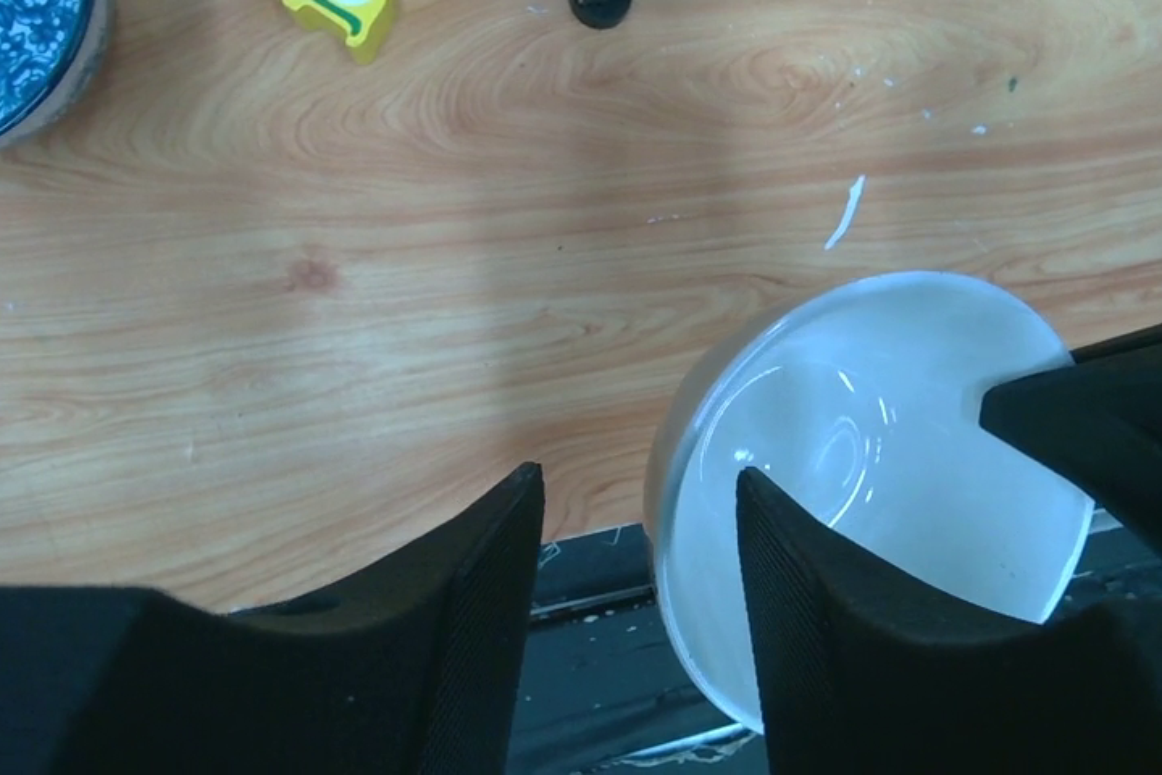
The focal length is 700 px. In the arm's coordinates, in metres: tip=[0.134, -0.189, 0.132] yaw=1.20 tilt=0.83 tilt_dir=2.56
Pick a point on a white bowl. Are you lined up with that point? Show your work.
White bowl: pixel (835, 396)
Where the gripper would land if lowered vertically: (636, 481)
Gap right in the image ≈ 0.067 m
Gap up in the image ≈ 0.015 m
Image right, in the arm's axes = (cos(yaw), sin(yaw)) = (cos(1.20), sin(1.20)) = (0.362, 0.932)
Image up, in the arm's axes = (-sin(yaw), cos(yaw)) = (-0.932, 0.362)
Move = gap right · image right + gap up · image up = 0.067 · (0.362, 0.932) + 0.015 · (-0.932, 0.362) = (0.010, 0.068) m
Goal = tip + move = (0.134, -0.189) + (0.010, 0.068) = (0.144, -0.121) m
Distance to move = √(0.010² + 0.068²) = 0.069 m
Lined up (within 0.02 m)? 0.069 ≥ 0.02, so no
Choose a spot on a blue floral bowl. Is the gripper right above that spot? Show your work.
Blue floral bowl: pixel (21, 44)
Where the gripper would land if lowered vertically: (636, 481)
Gap right in the image ≈ -0.171 m
Gap up in the image ≈ 0.117 m
Image right, in the arm's axes = (cos(yaw), sin(yaw)) = (cos(1.20), sin(1.20)) = (0.362, 0.932)
Image up, in the arm's axes = (-sin(yaw), cos(yaw)) = (-0.932, 0.362)
Move = gap right · image right + gap up · image up = -0.171 · (0.362, 0.932) + 0.117 · (-0.932, 0.362) = (-0.171, -0.117) m
Goal = tip + move = (0.134, -0.189) + (-0.171, -0.117) = (-0.037, -0.306) m
Distance to move = √((-0.171)² + (-0.117)²) = 0.207 m
Lined up (within 0.02 m)? 0.207 ≥ 0.02, so no
